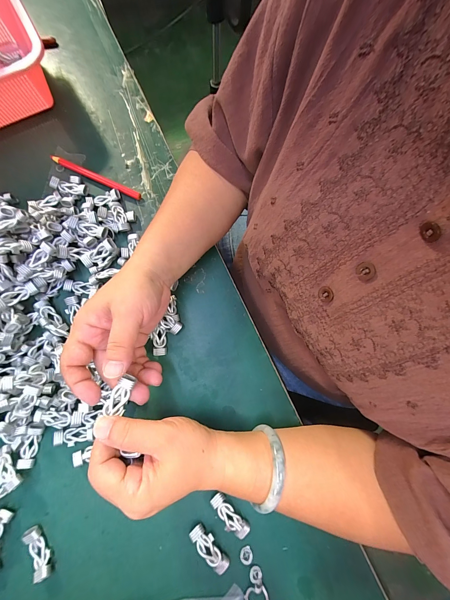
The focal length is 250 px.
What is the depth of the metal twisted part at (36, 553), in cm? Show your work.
Edge pixels: (31, 527), (45, 579)
Physical span across the view ≈ 5.3 cm
Span in the image = √((45 − 31)² + (579 − 527)²) = 54 px
Depth = focal length × physical span ÷ span in the image = 250 × 5.3 ÷ 54 = 24.5 cm
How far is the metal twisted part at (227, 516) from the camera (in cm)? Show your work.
Edge pixels: (211, 498), (245, 537)
Physical span across the view ≈ 5.2 cm
Span in the image = √((245 − 211)² + (537 − 498)²) = 52 px
Depth = focal length × physical span ÷ span in the image = 250 × 5.2 ÷ 52 = 25.0 cm
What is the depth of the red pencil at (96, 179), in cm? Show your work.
Edge pixels: (50, 157), (142, 198)
Physical span across the view ≈ 13.8 cm
Span in the image = √((142 − 50)² + (198 − 157)²) = 101 px
Depth = focal length × physical span ÷ span in the image = 250 × 13.8 ÷ 101 = 34.2 cm
